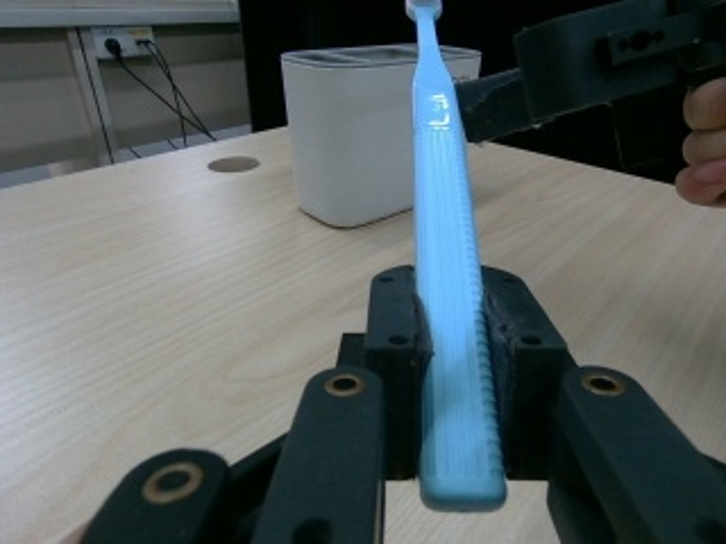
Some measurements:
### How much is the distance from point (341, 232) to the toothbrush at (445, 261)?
27.5cm

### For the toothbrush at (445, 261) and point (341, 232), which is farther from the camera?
Point (341, 232)

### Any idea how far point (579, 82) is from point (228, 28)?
179.7cm

